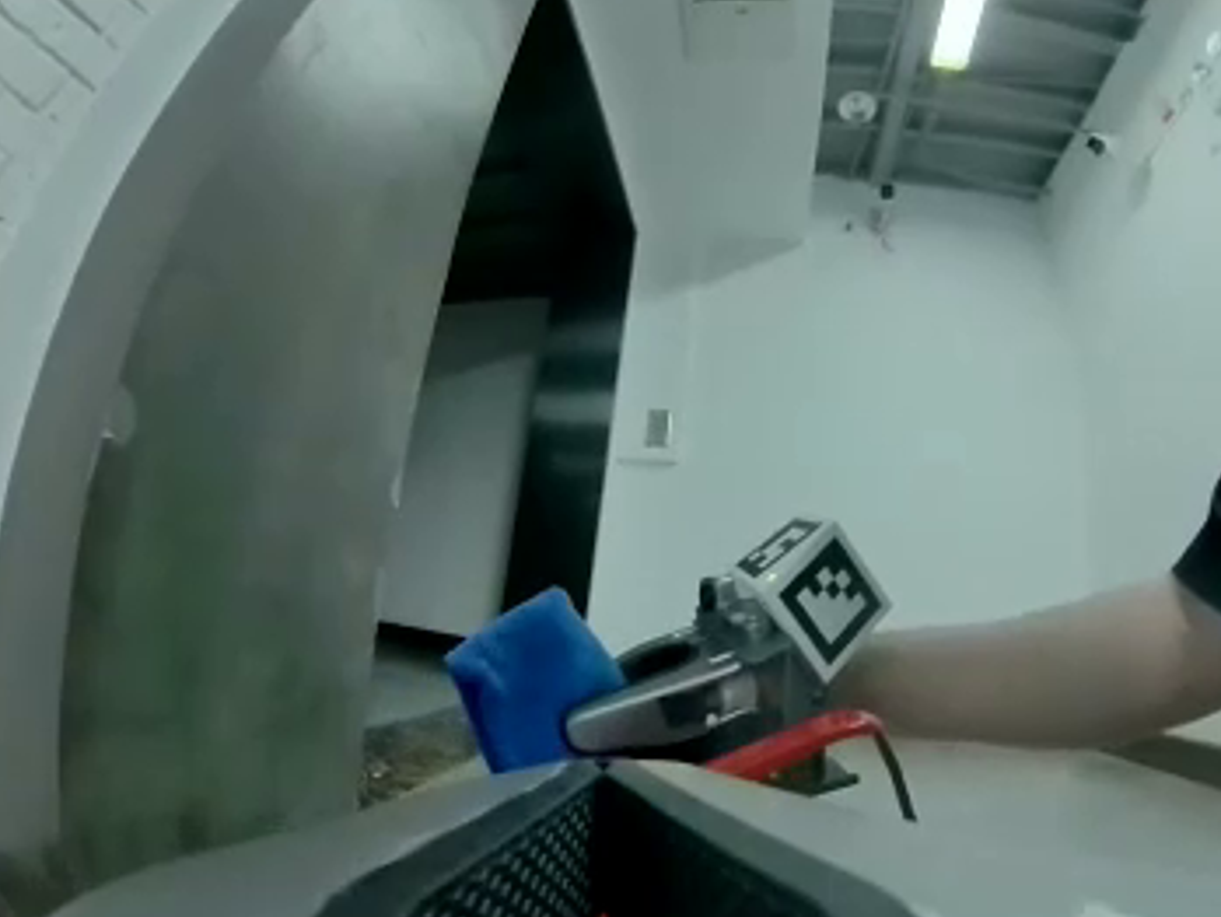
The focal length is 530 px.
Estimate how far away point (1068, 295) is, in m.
2.277
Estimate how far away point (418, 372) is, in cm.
67.1
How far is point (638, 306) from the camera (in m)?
2.897
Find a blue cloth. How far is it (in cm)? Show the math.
Pixel: (533, 663)
Edges: (472, 728), (597, 645)
Size in pixels = sqrt((597 - 472)^2 + (728 - 645)^2) = 150 px
True size ≈ 8.1 cm
Distance from the camera = focal length * true size / size in pixels = 530 * 8.1 / 150 = 28.6 cm
